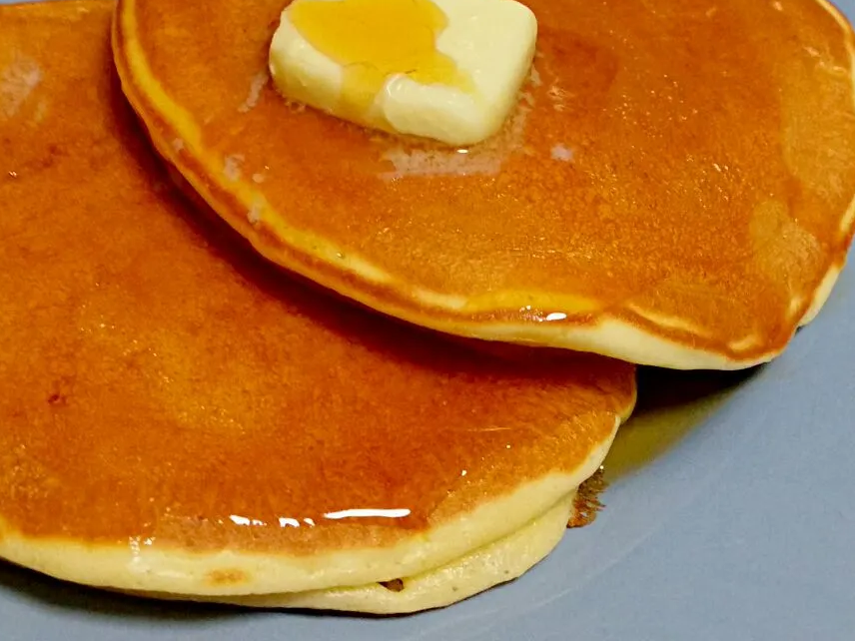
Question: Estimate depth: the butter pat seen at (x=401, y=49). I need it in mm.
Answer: The depth is 218 millimeters.

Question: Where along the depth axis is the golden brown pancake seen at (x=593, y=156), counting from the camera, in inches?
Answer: Looks like 8.6 inches.

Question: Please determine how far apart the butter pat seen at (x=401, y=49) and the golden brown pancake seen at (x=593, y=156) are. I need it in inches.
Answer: About 1.3 inches.

